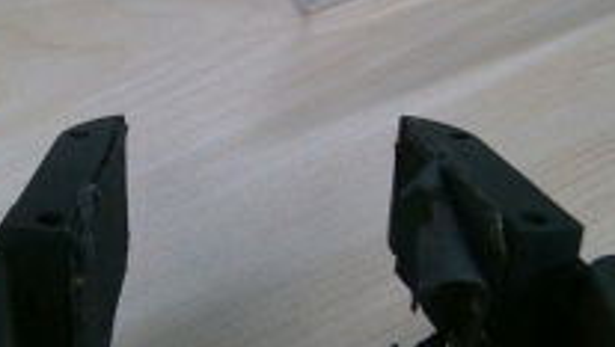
- If I'm looking through this camera, how far away is the point at x=337, y=7?
- Its depth is about 184 millimeters.
- Estimate the camera's range to the point at x=93, y=99.
- The point at x=93, y=99 sits about 156 millimeters away.
- The point at x=482, y=324 — depth?
- Maybe 83 millimeters.
- Would the point at x=565, y=295 be farther from the viewpoint than the point at x=459, y=37? Answer yes or no.
- No
- Which one is deeper in the image, the point at x=592, y=220 or the point at x=248, y=315?
- The point at x=592, y=220 is deeper.
- Can you estimate how far the point at x=248, y=315 is from the point at x=565, y=295?
- About 72 millimeters.
